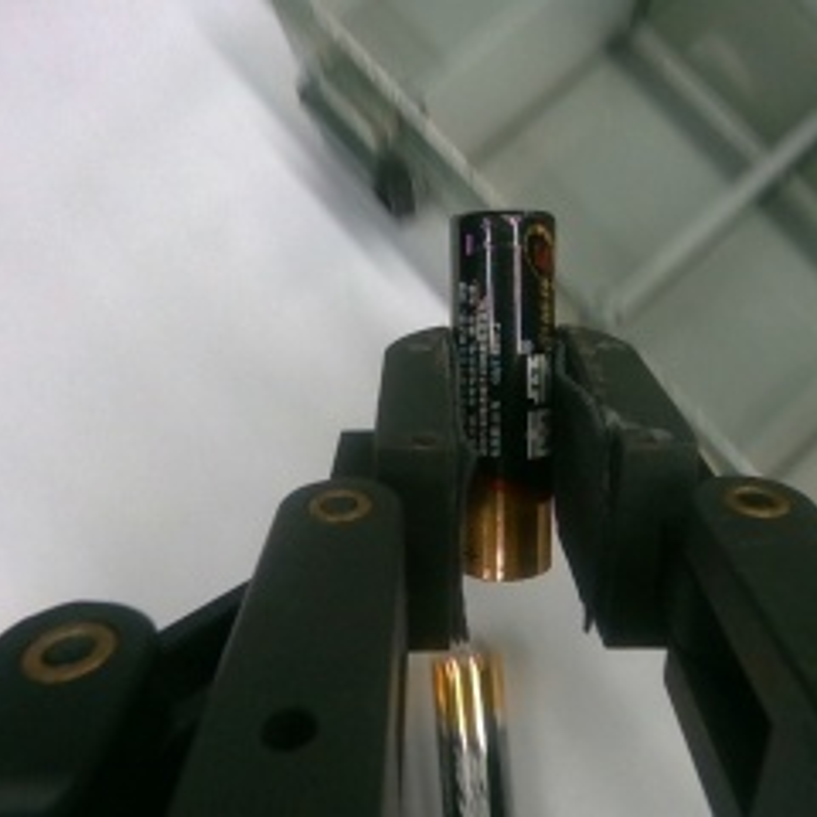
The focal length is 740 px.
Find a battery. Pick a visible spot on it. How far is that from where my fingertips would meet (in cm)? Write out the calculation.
Where the fingertips would meet: pixel (506, 451), depth ≈ 11.2 cm
Battery: pixel (502, 294), depth ≈ 8.8 cm
Ahead = object depth - fingertip depth = 8.8 - 11.2 = -2.4 cm
Right of the fingertips ≈ -0.2 cm
Down from the fingertips ≈ -2.0 cm
Total distance = √(ahead² + right² + down²) = √((-2.4)² + (-0.2)² + (-2.0)²) = 3.1 cm
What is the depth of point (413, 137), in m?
0.125
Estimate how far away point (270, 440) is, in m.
0.160
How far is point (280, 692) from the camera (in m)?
0.051
